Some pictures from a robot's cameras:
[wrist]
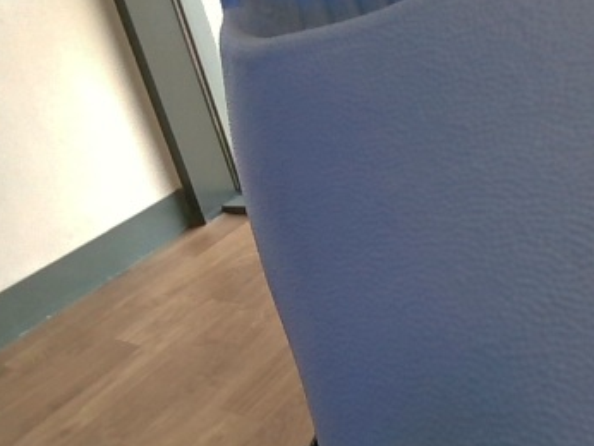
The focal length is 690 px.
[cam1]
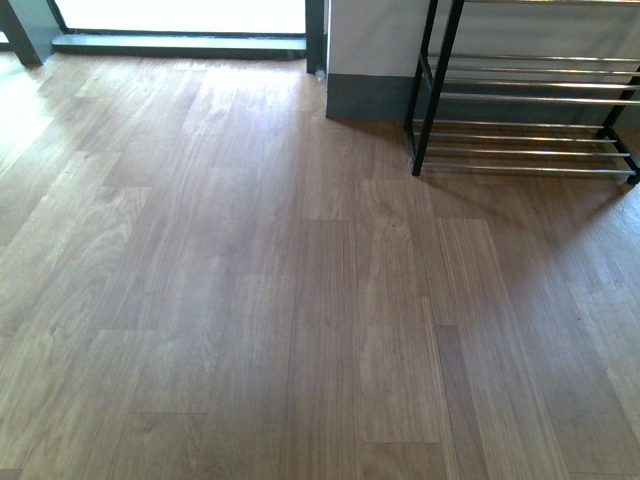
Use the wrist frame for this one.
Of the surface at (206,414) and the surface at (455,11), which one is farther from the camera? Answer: The surface at (206,414).
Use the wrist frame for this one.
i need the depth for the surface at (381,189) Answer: 0.066 m.
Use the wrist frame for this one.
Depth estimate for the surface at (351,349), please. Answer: 0.067 m.
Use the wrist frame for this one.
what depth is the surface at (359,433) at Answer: 0.067 m.
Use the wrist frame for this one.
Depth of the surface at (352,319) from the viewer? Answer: 0.067 m.
